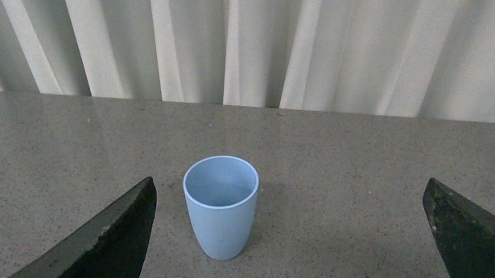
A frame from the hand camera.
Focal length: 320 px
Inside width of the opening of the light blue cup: 8 cm
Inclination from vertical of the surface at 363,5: 2°
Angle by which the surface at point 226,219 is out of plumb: 8°
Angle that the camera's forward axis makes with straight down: 55°
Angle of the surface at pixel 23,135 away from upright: 90°
